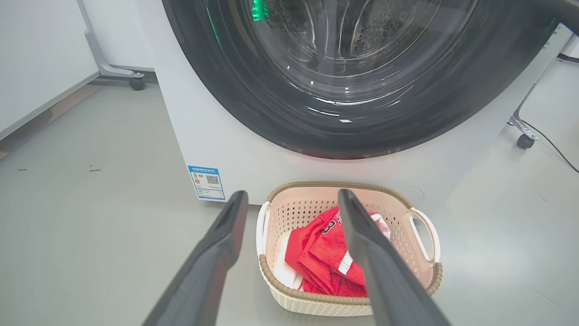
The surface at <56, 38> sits 0.68 m from the camera.
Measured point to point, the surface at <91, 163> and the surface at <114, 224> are 0.20 m apart.
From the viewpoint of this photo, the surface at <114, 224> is 0.46 m away.
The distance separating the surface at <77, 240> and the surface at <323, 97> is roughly 0.53 m.
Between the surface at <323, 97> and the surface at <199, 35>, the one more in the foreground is the surface at <199, 35>.
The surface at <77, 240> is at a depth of 0.43 m.
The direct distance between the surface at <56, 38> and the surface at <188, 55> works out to 0.81 m.
